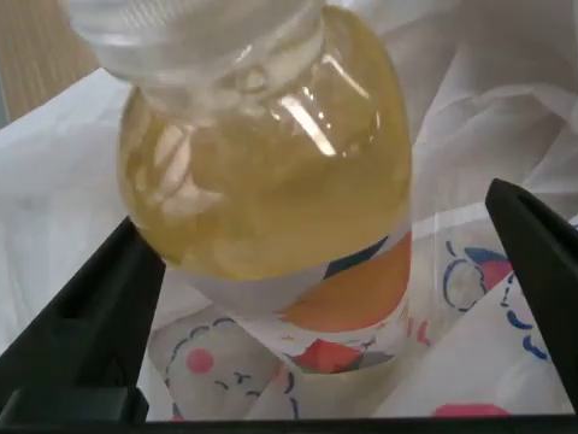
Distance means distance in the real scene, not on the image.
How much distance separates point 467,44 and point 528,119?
0.192 feet

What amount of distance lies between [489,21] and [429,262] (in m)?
0.15

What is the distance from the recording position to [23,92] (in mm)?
258

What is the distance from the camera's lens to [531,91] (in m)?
0.22

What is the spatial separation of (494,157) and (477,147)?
10 millimetres

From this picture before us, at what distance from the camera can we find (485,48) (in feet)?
0.75

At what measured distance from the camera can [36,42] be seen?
278 mm

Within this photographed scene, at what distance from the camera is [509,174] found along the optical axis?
203 millimetres

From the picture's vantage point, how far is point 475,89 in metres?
0.23

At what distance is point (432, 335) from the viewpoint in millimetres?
174

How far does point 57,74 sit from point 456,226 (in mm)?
267

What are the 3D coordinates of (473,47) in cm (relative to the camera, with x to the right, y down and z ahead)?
(11.1, -10.2, 23.1)

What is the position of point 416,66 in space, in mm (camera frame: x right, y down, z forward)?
(73, -87, 224)

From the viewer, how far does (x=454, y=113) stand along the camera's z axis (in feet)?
0.71

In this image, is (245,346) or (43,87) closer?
(245,346)

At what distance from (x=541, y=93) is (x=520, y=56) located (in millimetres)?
26

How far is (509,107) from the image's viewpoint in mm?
220

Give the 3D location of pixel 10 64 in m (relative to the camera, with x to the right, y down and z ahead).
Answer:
(-0.189, -0.104, 0.270)

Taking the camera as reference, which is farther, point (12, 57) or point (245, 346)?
point (12, 57)

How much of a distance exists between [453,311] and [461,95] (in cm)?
12.5

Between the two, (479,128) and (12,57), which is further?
(12,57)
